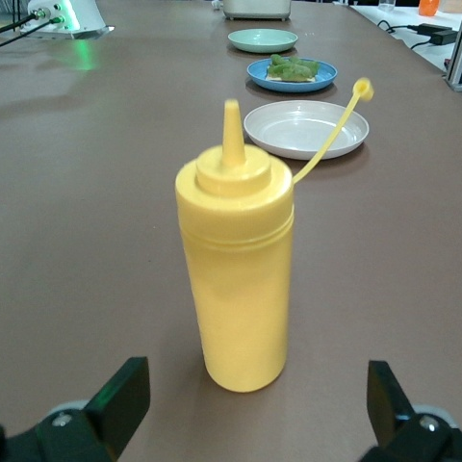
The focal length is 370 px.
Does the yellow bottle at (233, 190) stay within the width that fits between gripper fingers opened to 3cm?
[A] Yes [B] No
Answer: [B] No
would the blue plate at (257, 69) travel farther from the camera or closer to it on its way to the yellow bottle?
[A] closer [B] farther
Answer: [A] closer
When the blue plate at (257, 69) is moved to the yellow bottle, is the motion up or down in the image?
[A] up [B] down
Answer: [B] down
